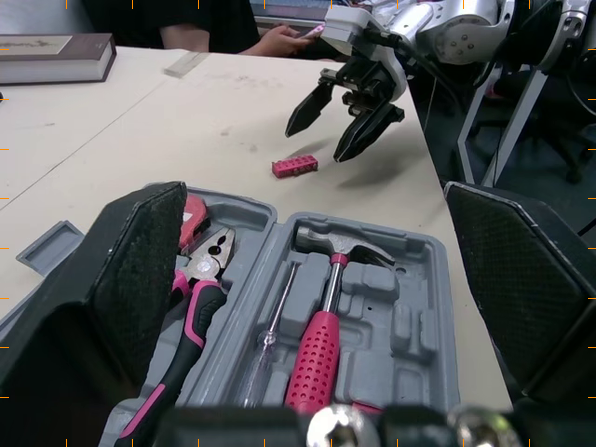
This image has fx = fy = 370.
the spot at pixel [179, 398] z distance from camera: 176 millimeters
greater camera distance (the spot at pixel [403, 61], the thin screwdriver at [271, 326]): The spot at pixel [403, 61]
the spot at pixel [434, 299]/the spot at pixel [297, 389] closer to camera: The spot at pixel [297, 389]
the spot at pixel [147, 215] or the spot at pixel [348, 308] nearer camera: The spot at pixel [147, 215]
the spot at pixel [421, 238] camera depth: 262 millimeters
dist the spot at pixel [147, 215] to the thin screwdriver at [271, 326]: 153 millimeters
